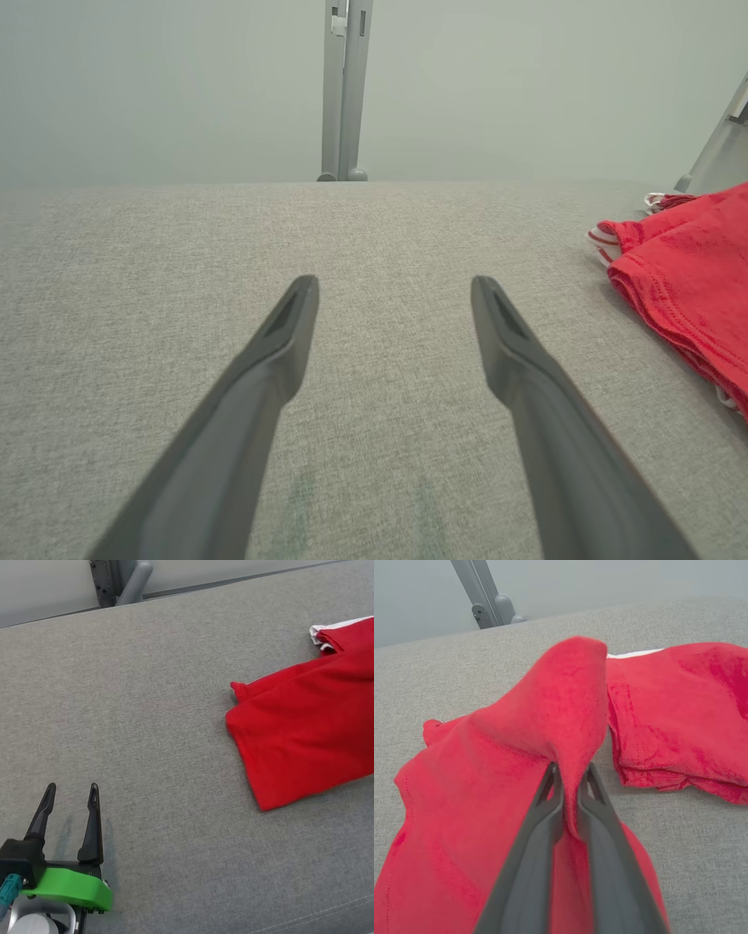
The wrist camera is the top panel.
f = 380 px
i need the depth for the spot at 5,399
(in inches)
approximately 6.2 inches
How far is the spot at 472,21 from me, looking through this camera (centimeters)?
approximately 59.3 centimeters
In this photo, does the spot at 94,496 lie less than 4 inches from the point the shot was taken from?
no
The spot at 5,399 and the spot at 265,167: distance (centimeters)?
approximately 57.2 centimeters
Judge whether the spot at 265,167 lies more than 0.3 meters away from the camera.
yes
